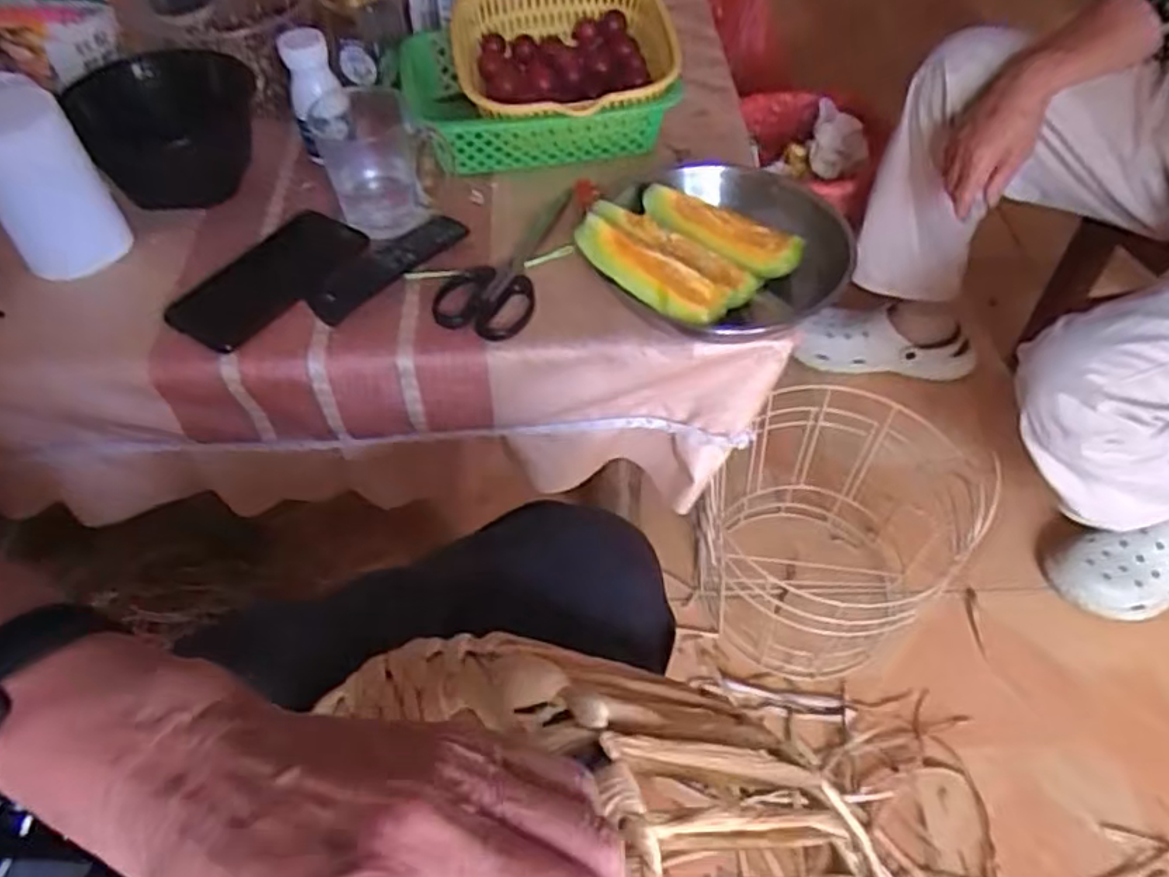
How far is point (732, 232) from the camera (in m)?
0.645
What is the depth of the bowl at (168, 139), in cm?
74.3
